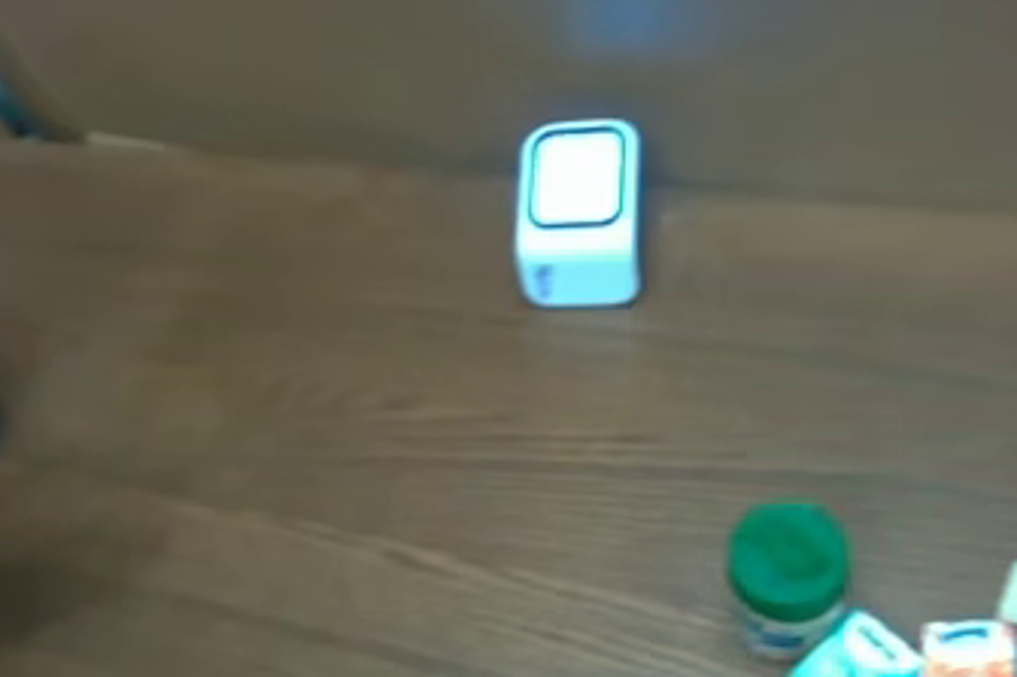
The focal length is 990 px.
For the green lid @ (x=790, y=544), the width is 0.062 meters.
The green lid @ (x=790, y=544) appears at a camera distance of 0.534 meters.
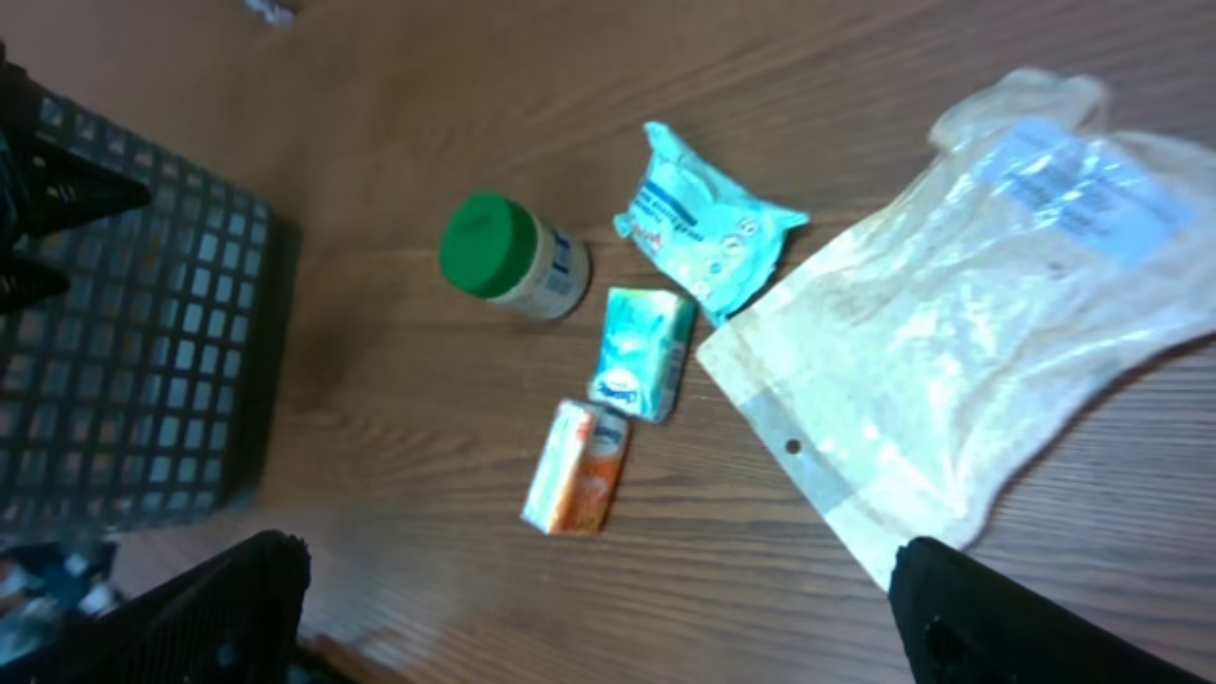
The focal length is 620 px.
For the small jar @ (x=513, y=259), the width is 0.059 meters.
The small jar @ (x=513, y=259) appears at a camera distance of 0.376 meters.
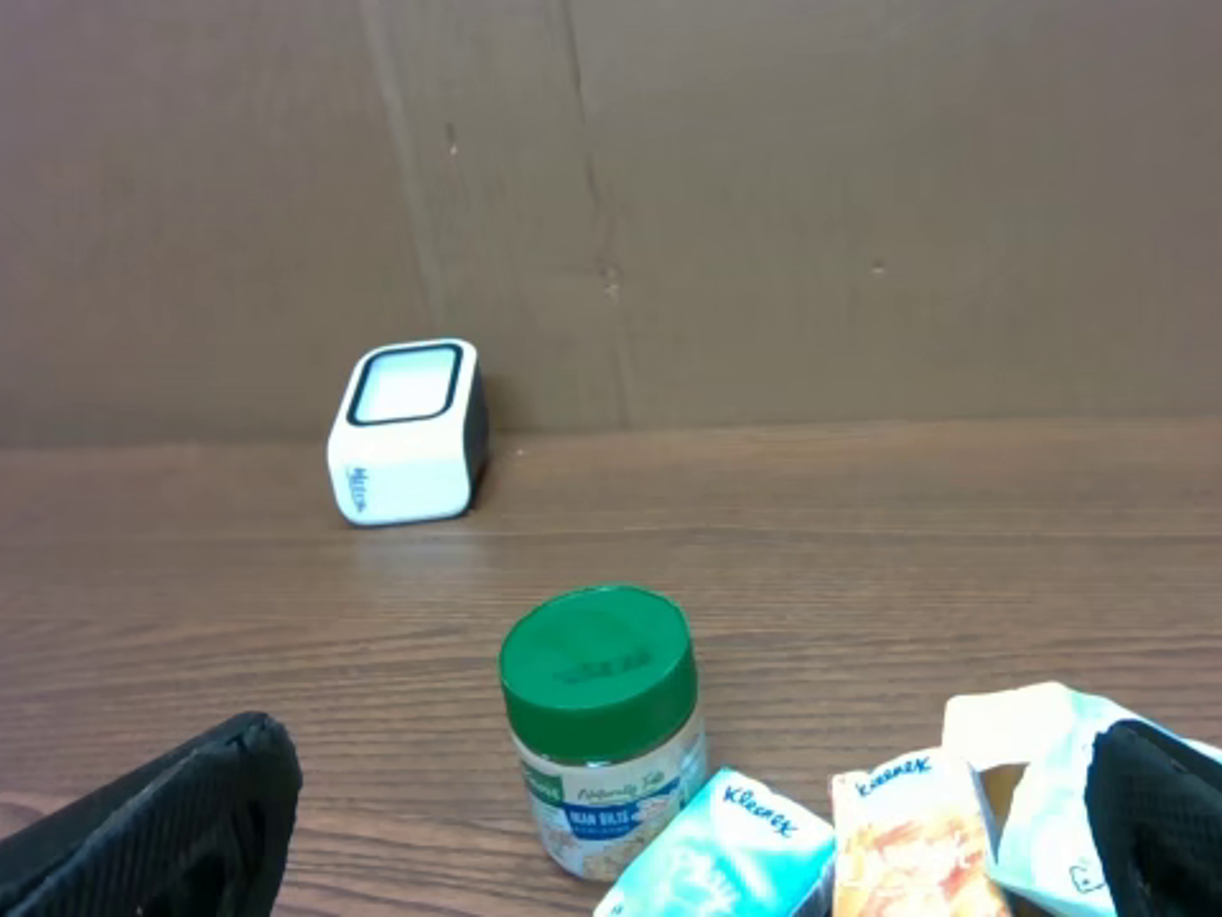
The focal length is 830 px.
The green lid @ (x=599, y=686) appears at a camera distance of 0.257 meters.
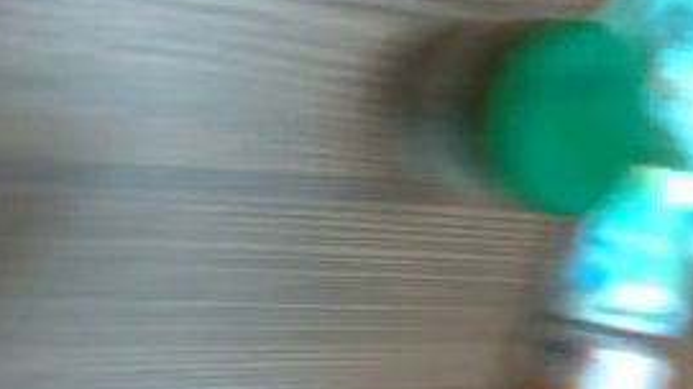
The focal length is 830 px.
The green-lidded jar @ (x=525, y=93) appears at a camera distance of 0.260 meters.
